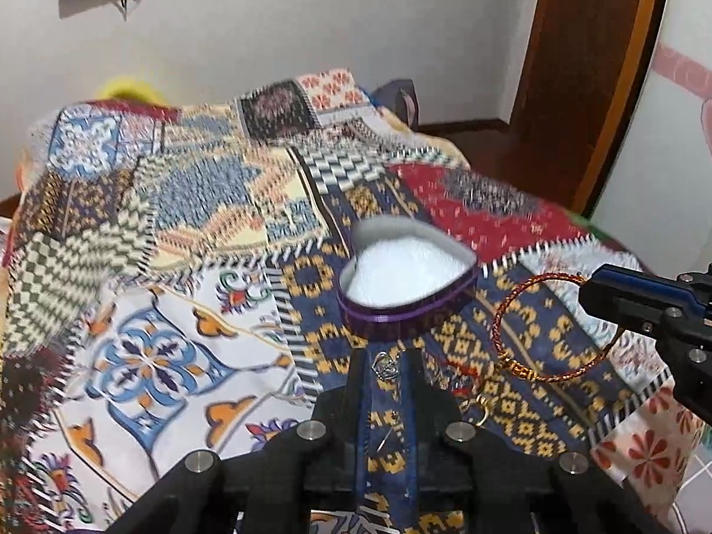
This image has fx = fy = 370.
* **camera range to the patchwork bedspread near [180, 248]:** 29 cm
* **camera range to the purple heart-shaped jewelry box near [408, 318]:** 23 cm
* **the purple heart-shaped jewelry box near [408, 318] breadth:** 9 cm
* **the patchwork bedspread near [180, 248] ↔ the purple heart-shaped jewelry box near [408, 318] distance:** 22 cm
